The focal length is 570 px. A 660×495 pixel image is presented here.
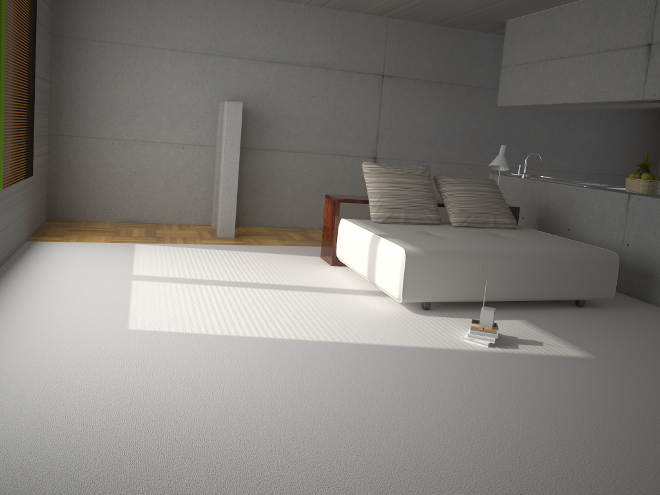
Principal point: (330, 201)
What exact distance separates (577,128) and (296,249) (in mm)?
5701

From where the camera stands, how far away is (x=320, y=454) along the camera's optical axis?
7.95ft

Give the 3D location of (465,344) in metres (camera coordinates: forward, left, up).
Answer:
(3.92, -0.93, -0.98)

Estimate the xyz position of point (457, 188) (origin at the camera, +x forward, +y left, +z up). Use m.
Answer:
(6.14, -1.38, 0.14)

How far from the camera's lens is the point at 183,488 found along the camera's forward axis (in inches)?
83.4

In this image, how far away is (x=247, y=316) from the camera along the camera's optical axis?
4148 millimetres

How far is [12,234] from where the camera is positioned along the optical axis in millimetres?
5330

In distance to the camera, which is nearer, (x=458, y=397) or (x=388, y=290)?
(x=458, y=397)

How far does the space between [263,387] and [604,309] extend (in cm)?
354

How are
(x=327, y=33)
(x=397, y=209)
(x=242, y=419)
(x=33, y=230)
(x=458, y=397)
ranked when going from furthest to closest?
1. (x=327, y=33)
2. (x=33, y=230)
3. (x=397, y=209)
4. (x=458, y=397)
5. (x=242, y=419)

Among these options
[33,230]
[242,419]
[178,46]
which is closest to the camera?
[242,419]

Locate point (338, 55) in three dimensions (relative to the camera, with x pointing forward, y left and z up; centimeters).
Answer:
(818, -12, 211)

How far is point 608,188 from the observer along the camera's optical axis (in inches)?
260

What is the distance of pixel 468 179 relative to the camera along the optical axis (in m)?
6.29

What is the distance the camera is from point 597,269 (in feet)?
16.5

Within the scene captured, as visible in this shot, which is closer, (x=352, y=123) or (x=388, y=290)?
(x=388, y=290)

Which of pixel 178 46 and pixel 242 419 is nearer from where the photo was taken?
pixel 242 419

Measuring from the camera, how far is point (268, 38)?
784 centimetres

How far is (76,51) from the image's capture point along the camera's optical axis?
7.13 m

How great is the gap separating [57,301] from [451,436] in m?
2.95

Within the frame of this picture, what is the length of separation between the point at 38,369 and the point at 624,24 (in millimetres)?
6129

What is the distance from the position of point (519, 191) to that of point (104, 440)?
626 cm

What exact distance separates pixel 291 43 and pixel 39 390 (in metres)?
6.11
